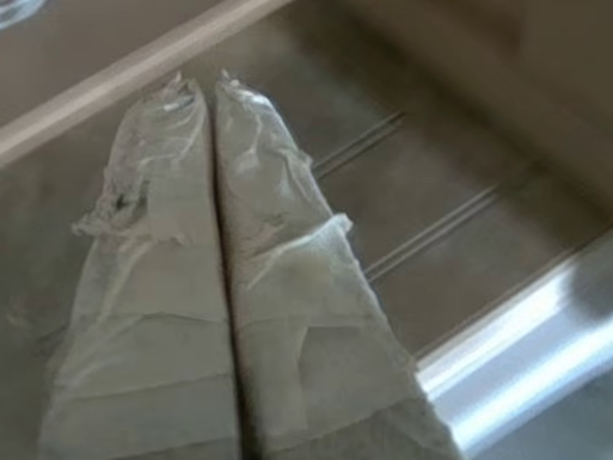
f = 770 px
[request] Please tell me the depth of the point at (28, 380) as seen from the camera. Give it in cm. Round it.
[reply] 49
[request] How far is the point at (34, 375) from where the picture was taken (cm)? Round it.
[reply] 49
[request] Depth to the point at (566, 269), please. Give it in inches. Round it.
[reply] 21
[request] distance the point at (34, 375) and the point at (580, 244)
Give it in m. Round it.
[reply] 0.36
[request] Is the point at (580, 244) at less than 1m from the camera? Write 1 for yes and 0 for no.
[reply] 1
